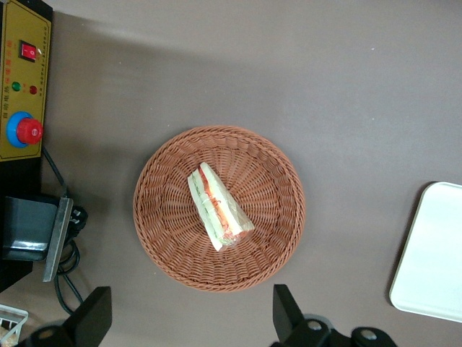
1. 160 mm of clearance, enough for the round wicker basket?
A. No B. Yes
A
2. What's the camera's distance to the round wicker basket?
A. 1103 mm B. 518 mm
B
